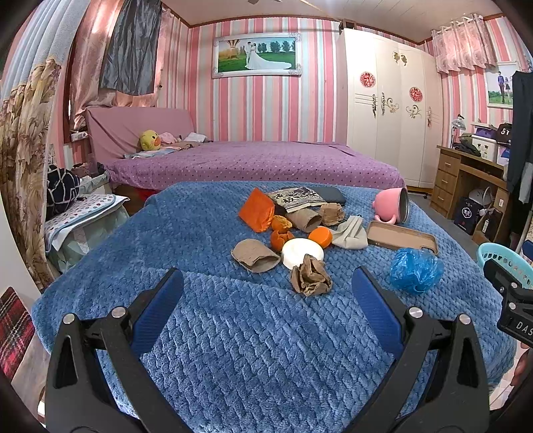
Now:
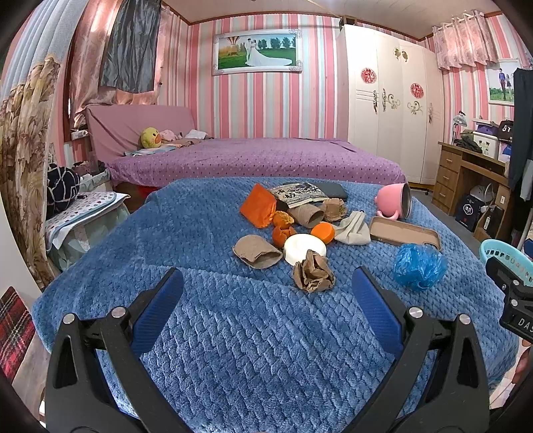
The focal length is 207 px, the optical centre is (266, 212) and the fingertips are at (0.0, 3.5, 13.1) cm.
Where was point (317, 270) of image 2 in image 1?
[314, 274]
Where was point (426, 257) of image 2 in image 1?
[422, 261]
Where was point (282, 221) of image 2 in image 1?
[280, 225]
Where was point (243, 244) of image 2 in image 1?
[242, 248]
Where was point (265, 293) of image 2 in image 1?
[263, 297]
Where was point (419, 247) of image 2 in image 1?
[415, 252]
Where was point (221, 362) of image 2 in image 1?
[219, 364]
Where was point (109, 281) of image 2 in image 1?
[108, 283]
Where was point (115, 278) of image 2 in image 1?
[115, 280]
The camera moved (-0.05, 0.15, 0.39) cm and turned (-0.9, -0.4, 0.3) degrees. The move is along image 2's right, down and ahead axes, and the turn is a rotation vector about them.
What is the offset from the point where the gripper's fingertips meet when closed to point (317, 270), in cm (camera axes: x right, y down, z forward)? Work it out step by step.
Same point in image 1: (314, 274)
Lens distortion: small
Without the rotation = (314, 274) rotated by (0.9, 0.4, -0.3) degrees = (316, 270)
Parallax in x = 316 − 317 = -1 px, too small to triangulate
Depth by eye ≈ 21.3 cm
Right of the camera ≈ 5.5 cm
Down from the camera ≈ 6.3 cm
Offset = (right, down, depth) − fingertips = (5.5, 6.3, 21.3) − (0.0, 3.5, 13.1) = (5.5, 2.8, 8.2) cm
Is that point where the fingertips would close? no
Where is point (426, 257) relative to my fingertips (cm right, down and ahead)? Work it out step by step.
Same point in image 1: (422, 261)
Lens distortion: too large to triangulate
Depth by eye ≈ 19.3 cm
Right of the camera ≈ 19.7 cm
Down from the camera ≈ 5.6 cm
Offset = (right, down, depth) − fingertips = (19.7, 5.6, 19.3) − (0.0, 3.5, 13.1) = (19.7, 2.1, 6.2) cm
Is that point where the fingertips would close? no
